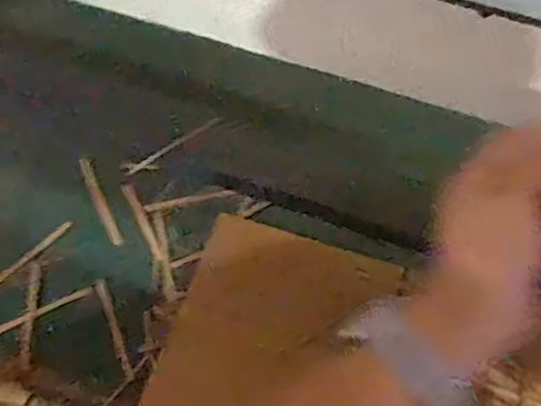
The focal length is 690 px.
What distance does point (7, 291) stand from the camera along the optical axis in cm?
87.8

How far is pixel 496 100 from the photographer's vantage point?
562 millimetres

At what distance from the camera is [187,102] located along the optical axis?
36.13 inches

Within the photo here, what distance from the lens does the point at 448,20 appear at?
0.56 m

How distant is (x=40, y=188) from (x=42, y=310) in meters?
0.16

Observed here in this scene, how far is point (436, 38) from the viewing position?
566mm

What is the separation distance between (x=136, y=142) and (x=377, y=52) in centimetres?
43.1

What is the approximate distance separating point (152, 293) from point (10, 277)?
0.613 feet

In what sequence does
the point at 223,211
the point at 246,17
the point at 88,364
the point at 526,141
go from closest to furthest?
the point at 526,141
the point at 246,17
the point at 88,364
the point at 223,211

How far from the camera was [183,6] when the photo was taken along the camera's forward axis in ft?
1.97

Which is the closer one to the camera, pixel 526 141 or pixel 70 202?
pixel 526 141

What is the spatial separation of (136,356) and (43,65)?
40.7cm

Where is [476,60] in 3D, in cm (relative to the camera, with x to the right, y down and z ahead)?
(16.6, -11.5, 55.8)

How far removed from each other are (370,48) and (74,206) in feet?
1.63

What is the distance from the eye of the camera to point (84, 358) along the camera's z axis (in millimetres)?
840

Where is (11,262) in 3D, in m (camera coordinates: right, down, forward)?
(-0.337, 0.077, 0.895)

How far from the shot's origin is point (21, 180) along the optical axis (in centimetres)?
91.7

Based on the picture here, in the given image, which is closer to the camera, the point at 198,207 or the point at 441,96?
the point at 441,96

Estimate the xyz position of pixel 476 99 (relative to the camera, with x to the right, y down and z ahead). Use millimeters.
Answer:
(169, -85, 570)

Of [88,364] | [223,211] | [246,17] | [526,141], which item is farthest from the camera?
[223,211]

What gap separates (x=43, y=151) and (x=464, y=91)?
583 mm

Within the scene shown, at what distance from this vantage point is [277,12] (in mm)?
569

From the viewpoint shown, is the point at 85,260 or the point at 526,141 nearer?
the point at 526,141
